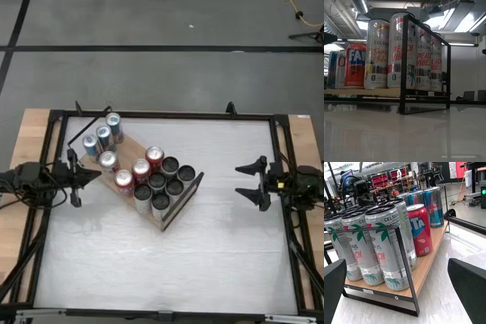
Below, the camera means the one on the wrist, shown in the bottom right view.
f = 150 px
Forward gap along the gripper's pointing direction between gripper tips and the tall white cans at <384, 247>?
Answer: 128mm or so.
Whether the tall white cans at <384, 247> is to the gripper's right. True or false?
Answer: False.
